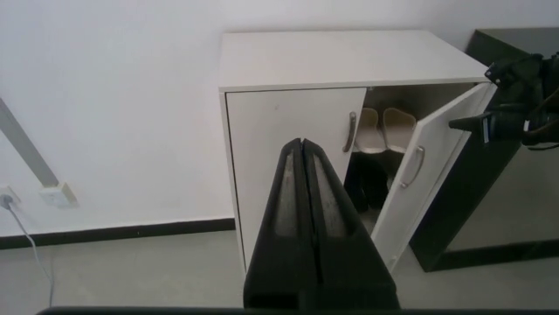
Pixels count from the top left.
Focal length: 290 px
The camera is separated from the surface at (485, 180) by 76.5 centimeters.
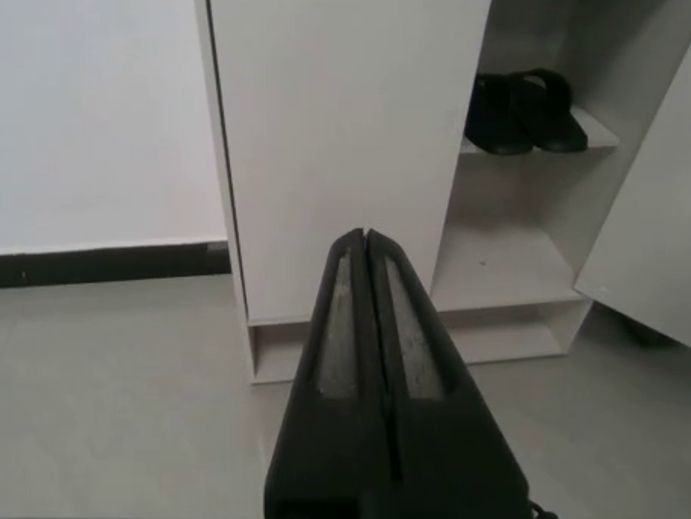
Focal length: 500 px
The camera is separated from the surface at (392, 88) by 48.2 centimeters.
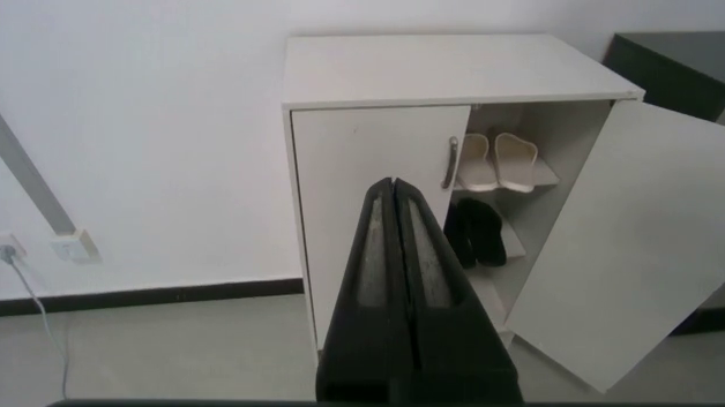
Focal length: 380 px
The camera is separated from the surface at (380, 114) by 50.3 centimeters.
